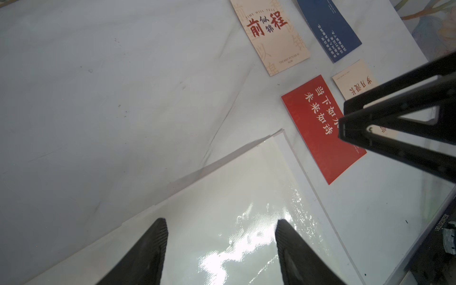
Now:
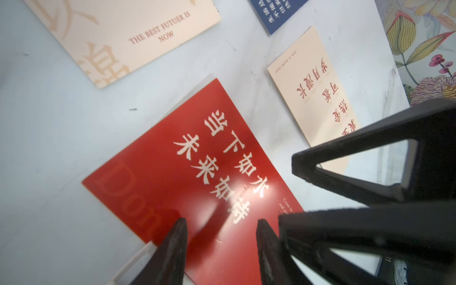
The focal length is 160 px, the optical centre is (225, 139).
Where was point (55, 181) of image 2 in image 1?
[258, 100]
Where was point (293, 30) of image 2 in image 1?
[348, 61]
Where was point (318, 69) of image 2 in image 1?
[364, 81]
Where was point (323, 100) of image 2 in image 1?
hidden
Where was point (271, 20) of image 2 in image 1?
[334, 56]
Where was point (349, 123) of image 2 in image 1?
hidden
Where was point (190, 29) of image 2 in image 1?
[298, 59]
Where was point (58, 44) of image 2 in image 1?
[261, 62]
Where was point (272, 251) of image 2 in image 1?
on the gripper
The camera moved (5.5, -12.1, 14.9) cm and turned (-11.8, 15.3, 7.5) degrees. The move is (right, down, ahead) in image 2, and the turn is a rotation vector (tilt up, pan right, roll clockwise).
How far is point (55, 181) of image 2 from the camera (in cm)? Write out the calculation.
In image 1: (258, 100)
Lens distortion: small
With the camera's turn undone = (258, 100) rotated by (11.8, -15.3, -7.5) degrees = (208, 62)
Disparity in x = 208 - 55 = 153 px
Pixels from centre = 208 - 225 = -17 px
Depth = (focal length × move right - pixels from centre × move ahead) / disparity = (160 × 5.5 - (-17) × 14.9) / 153 = (880 - (-253.3)) / 153 = 1133.3 / 153 = 7.4 cm
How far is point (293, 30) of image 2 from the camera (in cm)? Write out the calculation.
In image 1: (348, 61)
Lens distortion: small, but non-square pixels can throw off triangulation
Depth ≈ 16.0 cm
